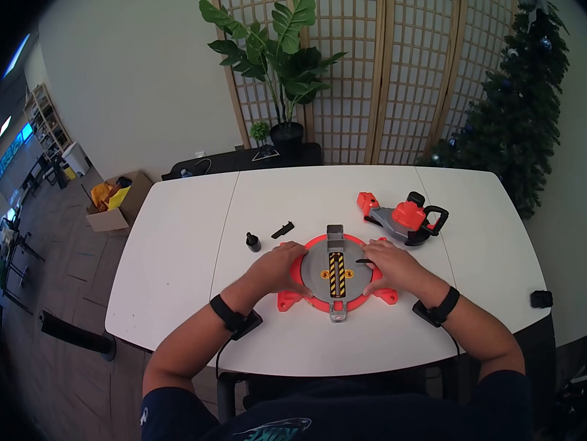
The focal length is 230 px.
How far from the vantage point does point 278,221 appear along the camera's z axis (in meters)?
0.597

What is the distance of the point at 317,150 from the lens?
124.4 centimetres

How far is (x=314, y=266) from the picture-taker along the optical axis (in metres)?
0.470

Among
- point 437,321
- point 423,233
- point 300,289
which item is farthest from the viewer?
point 423,233

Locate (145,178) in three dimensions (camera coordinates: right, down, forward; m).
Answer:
(-1.221, -0.345, 1.530)

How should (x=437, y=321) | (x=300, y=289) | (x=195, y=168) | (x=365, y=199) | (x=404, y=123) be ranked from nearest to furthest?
(x=437, y=321), (x=300, y=289), (x=365, y=199), (x=404, y=123), (x=195, y=168)

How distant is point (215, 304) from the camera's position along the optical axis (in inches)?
13.39

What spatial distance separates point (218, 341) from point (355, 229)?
1.306 feet

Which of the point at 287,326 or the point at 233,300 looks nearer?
the point at 233,300

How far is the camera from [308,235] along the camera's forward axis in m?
0.562

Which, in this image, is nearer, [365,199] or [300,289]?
[300,289]

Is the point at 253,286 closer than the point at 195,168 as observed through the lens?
Yes

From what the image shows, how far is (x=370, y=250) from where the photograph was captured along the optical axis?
0.432 metres

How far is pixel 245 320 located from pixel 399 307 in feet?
1.055

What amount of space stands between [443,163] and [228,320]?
3.975 feet

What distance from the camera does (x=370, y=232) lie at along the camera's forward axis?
53.2 cm

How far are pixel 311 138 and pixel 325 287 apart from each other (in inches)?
42.22

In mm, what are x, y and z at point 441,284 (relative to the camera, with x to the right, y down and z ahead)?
(249, 110, 311)

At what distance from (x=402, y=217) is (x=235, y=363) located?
50.5 centimetres

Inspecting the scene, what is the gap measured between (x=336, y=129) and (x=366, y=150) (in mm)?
244

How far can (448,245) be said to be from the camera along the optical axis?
49.2 centimetres

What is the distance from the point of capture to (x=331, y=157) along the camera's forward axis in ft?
4.508

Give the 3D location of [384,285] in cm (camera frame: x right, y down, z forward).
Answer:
(17.2, 12.4, 39.2)
